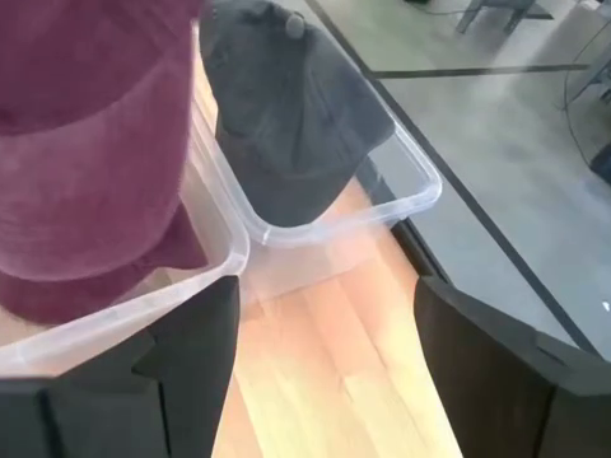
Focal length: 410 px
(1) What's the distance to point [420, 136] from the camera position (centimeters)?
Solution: 218.0 centimeters
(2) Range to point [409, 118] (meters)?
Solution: 2.251 meters
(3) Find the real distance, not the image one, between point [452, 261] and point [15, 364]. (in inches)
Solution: 66.7 inches
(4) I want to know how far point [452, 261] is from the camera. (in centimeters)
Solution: 171.5 centimeters
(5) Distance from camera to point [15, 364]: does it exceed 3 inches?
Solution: yes
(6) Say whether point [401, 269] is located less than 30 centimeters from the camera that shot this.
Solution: no
